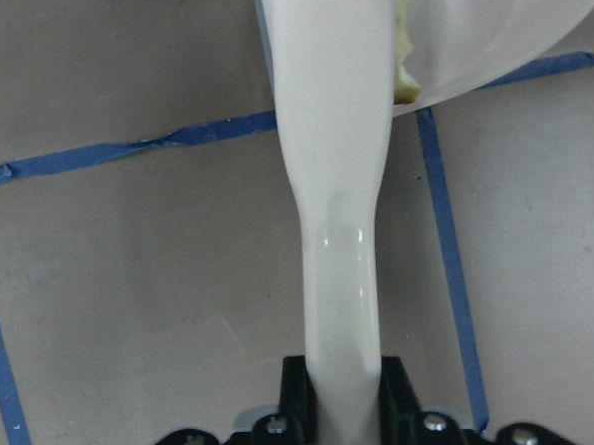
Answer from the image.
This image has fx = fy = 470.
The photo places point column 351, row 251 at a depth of 5.6 in.
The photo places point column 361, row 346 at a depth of 5.5 in.
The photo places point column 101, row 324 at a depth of 9.3 in.
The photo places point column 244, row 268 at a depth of 9.6 in.
